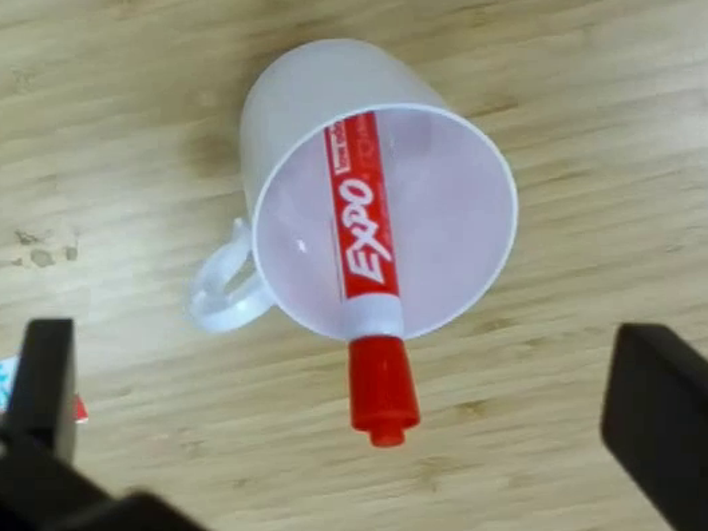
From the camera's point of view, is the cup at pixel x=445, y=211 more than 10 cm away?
Yes.
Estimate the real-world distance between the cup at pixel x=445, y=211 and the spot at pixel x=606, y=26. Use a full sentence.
A straight line from the cup at pixel x=445, y=211 to the spot at pixel x=606, y=26 would be 10.4 cm long.
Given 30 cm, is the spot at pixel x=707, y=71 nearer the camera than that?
No.
